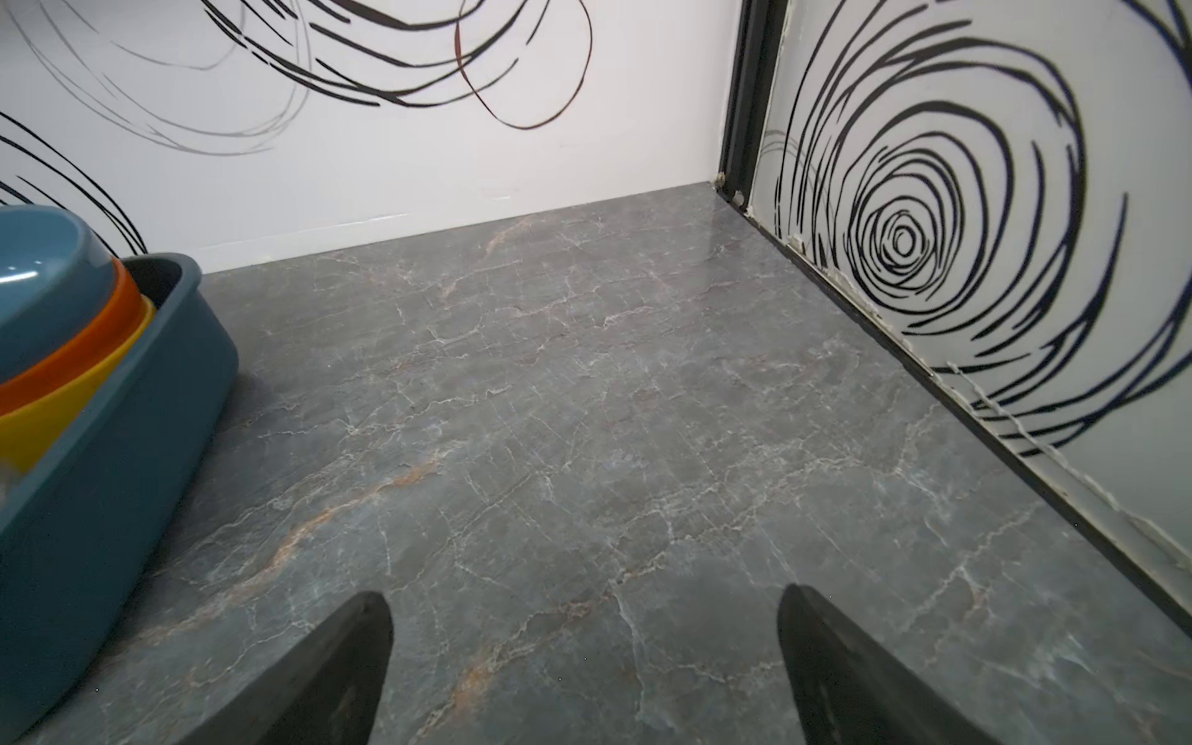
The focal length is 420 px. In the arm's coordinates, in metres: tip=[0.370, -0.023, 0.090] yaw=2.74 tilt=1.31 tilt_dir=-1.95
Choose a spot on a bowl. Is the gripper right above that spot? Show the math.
Bowl: pixel (118, 319)
Going straight down, the gripper lands at: (596, 702)
Offset right in the image ≈ -0.234 m
Offset up in the image ≈ 0.140 m
Image right, in the arm's axes = (cos(yaw), sin(yaw)) = (cos(2.74), sin(2.74)) = (-0.920, 0.391)
Image up, in the arm's axes = (-sin(yaw), cos(yaw)) = (-0.391, -0.920)
Move = offset right × image right + offset up × image up = -0.234 × (-0.920, 0.391) + 0.140 × (-0.391, -0.920) = (0.161, -0.220) m
Target = tip + move = (0.370, -0.023) + (0.161, -0.220) = (0.531, -0.243) m
Length of the move = √(0.161² + (-0.220)²) = 0.273 m
Lined up (within 0.02 m)? 0.273 ≥ 0.02, so no
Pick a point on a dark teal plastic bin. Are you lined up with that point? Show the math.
Dark teal plastic bin: pixel (155, 415)
Going straight down, the gripper lands at: (596, 702)
Offset right in the image ≈ -0.200 m
Offset up in the image ≈ 0.098 m
Image right, in the arm's axes = (cos(yaw), sin(yaw)) = (cos(2.74), sin(2.74)) = (-0.920, 0.391)
Image up, in the arm's axes = (-sin(yaw), cos(yaw)) = (-0.391, -0.920)
Move = offset right × image right + offset up × image up = -0.200 × (-0.920, 0.391) + 0.098 × (-0.391, -0.920) = (0.146, -0.168) m
Target = tip + move = (0.370, -0.023) + (0.146, -0.168) = (0.516, -0.191) m
Length of the move = √(0.146² + (-0.168)²) = 0.223 m
Lined up (within 0.02 m)? 0.223 ≥ 0.02, so no
